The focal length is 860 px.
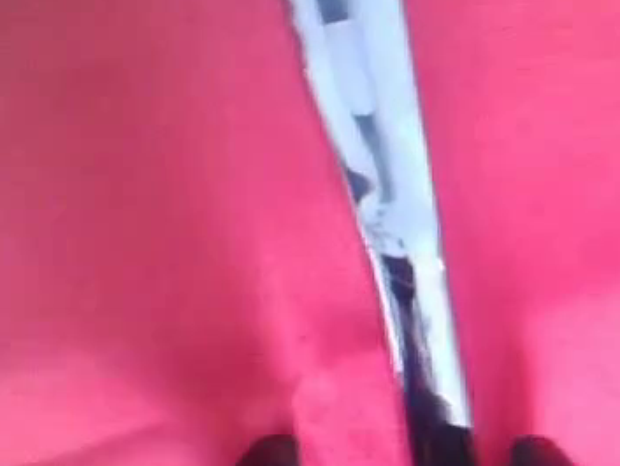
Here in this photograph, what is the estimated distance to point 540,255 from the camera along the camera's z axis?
0.117m

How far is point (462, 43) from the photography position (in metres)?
0.117

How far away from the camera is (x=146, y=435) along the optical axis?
0.120 metres

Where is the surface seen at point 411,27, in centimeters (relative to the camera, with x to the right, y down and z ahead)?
(1.4, -2.8, 11.7)

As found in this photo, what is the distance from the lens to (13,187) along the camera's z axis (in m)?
0.121

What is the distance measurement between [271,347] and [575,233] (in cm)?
4.5

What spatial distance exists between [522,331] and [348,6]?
1.94 inches

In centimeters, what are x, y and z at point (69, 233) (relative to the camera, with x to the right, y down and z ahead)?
(-3.2, 0.0, 12.0)

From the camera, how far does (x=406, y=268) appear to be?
0.380ft

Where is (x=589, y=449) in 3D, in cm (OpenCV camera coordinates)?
(3.9, 3.0, 11.7)

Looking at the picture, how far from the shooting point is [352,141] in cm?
11.5

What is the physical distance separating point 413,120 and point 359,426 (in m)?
0.042

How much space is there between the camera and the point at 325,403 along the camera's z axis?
0.390 ft

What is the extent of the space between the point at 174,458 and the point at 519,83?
0.228 ft

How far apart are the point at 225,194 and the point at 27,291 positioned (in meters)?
0.029

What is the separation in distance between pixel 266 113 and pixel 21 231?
0.036 meters

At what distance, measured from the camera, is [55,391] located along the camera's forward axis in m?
0.120

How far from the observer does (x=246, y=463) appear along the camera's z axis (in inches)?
4.17
